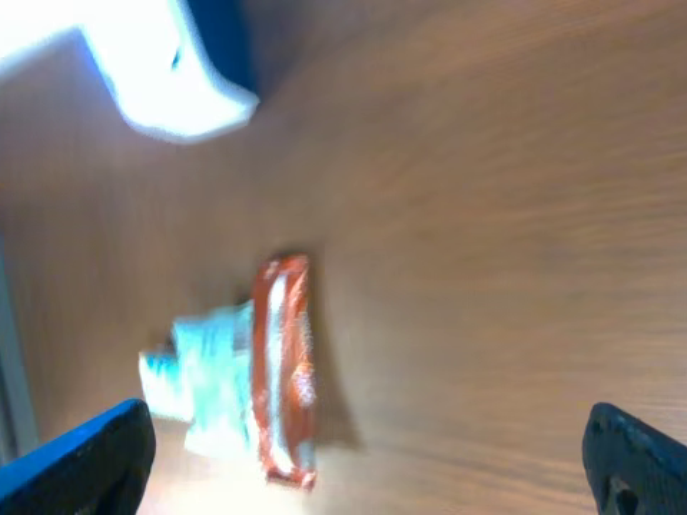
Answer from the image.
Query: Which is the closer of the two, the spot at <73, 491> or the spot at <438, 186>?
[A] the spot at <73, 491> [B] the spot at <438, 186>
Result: A
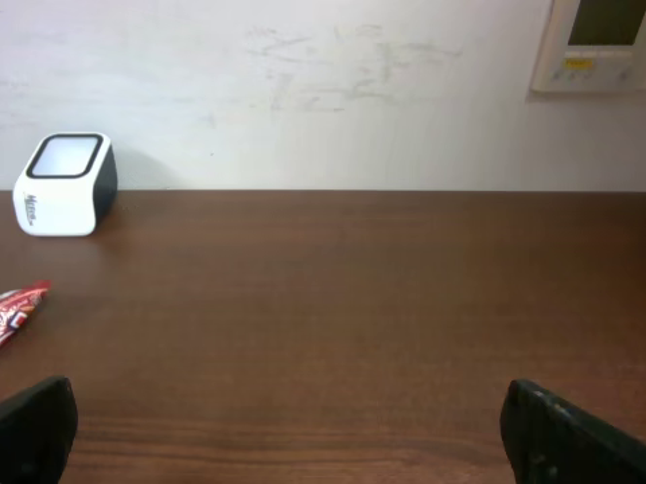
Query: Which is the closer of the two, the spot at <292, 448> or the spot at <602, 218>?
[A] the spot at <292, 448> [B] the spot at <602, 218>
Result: A
